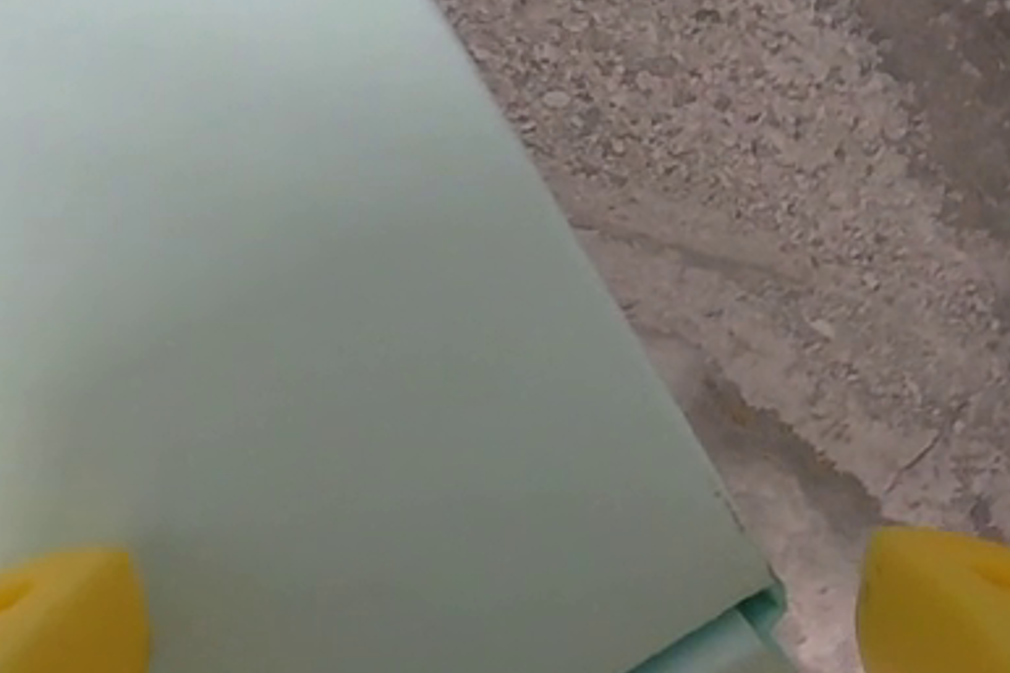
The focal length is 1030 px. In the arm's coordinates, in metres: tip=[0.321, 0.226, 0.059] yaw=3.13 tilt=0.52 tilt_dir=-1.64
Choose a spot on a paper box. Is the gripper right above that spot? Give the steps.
Paper box: pixel (37, 92)
Going straight down, the gripper lands at: (498, 580)
Offset right in the image ≈ -0.043 m
Offset up in the image ≈ 0.046 m
Image right, in the arm's axes = (cos(yaw), sin(yaw)) = (cos(3.13), sin(3.13)) = (-1.000, 0.012)
Image up, in the arm's axes = (-sin(yaw), cos(yaw)) = (-0.012, -1.000)
Move = offset right × image right + offset up × image up = -0.043 × (-1.000, 0.012) + 0.046 × (-0.012, -1.000) = (0.042, -0.047) m
Target = tip + move = (0.321, 0.226) + (0.042, -0.047) = (0.363, 0.179) m
Length of the move = √(0.042² + (-0.047)²) = 0.063 m
Lined up (within 0.02 m)? 0.063 ≥ 0.02, so no
